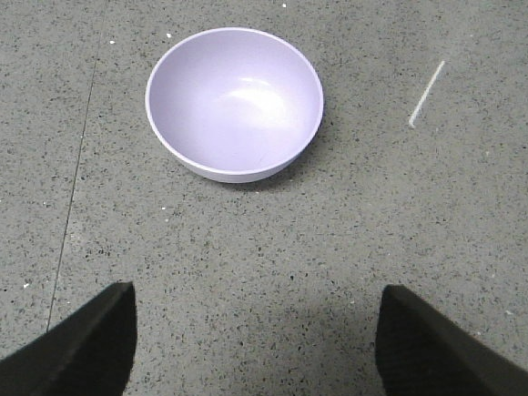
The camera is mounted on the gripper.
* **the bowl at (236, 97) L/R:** left
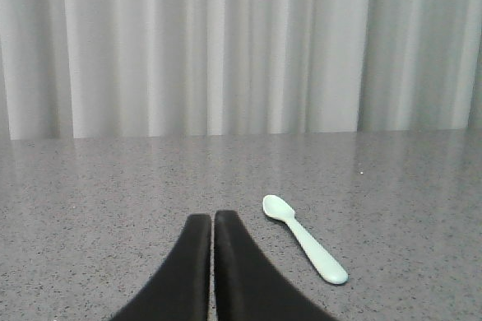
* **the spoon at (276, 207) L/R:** right
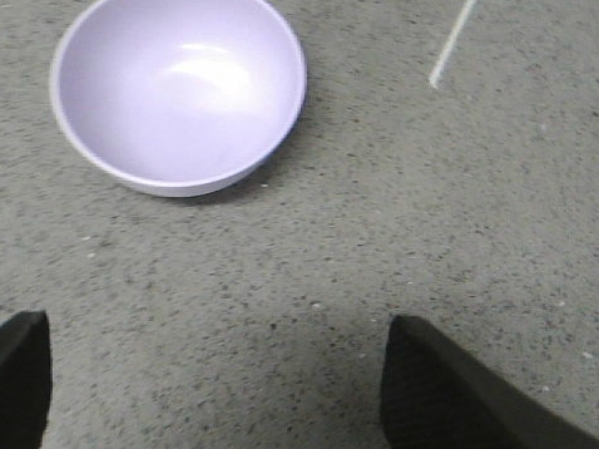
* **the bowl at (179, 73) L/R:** left
